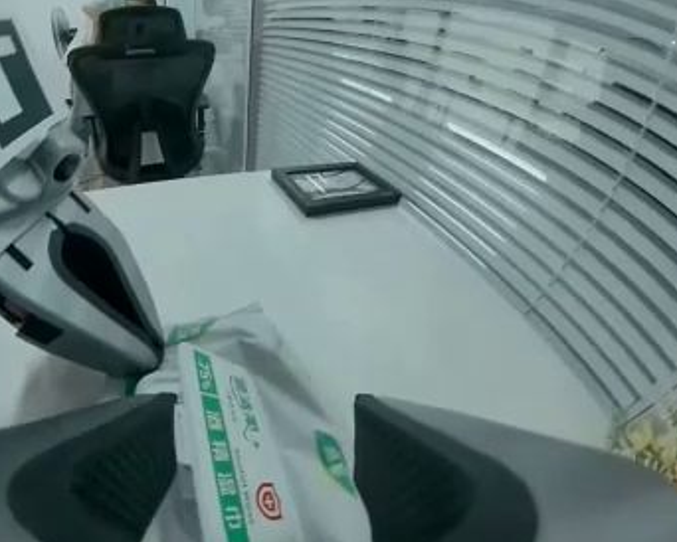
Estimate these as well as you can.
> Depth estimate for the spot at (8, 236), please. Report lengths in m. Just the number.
0.079
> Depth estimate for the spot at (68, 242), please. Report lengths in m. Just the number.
0.123
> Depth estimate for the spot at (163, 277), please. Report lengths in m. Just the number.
0.241
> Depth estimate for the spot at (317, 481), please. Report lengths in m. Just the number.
0.135
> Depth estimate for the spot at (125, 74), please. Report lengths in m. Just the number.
0.772
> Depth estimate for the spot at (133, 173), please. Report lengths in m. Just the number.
1.088
